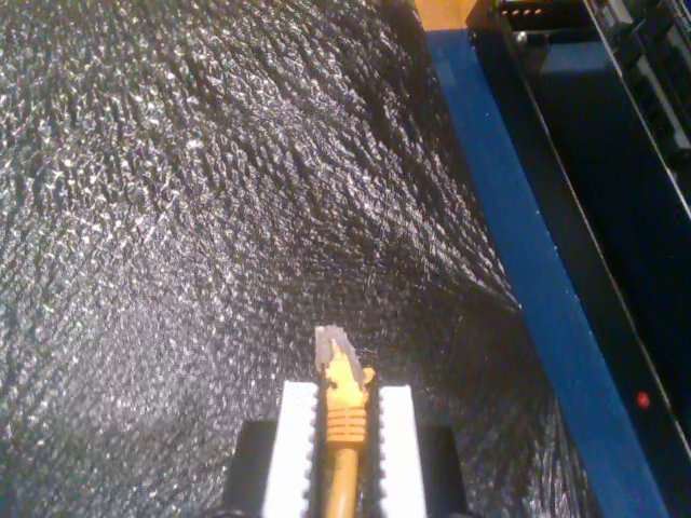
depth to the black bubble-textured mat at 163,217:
41.1 centimetres
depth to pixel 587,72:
57.7 centimetres
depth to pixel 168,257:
40.4 centimetres
